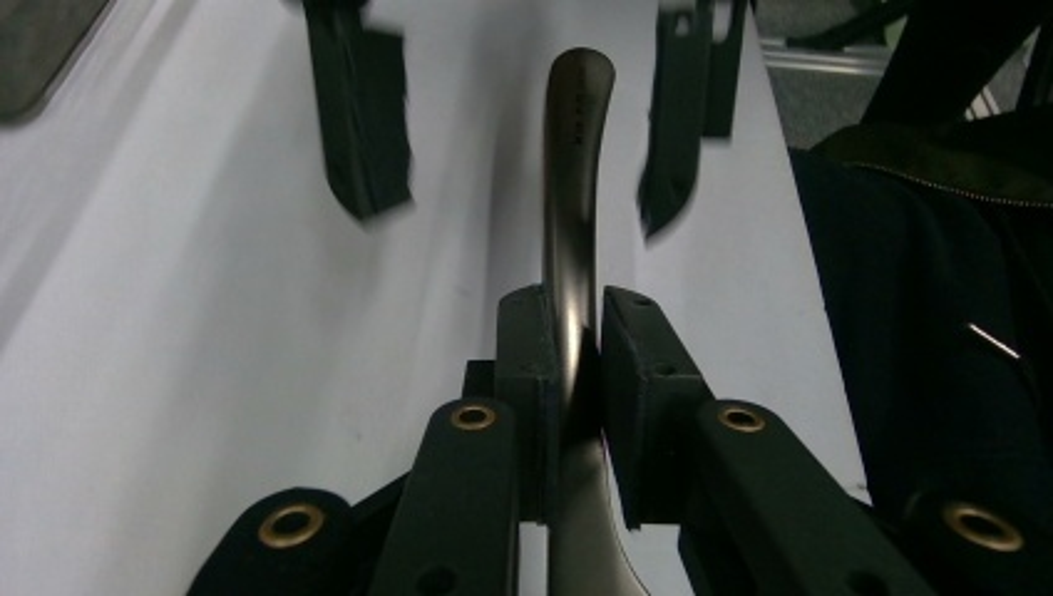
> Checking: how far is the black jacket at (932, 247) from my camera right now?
roughly 26.5cm
